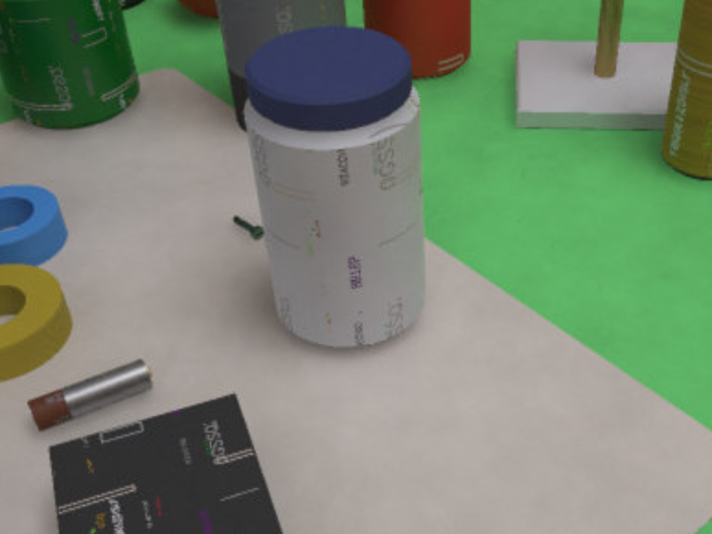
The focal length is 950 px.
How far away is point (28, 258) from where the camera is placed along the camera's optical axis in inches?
20.07

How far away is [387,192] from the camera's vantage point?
0.395 m

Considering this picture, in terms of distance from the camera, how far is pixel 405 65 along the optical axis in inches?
15.12

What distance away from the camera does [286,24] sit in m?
0.551

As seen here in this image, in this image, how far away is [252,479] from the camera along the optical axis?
353 mm

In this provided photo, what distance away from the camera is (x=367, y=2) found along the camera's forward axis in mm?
639

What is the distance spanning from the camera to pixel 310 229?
1.316 feet

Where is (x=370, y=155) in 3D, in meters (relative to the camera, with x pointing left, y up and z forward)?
(-0.006, 0.044, 0.380)

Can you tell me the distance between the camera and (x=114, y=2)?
606 mm

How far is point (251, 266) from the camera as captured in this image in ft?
1.650
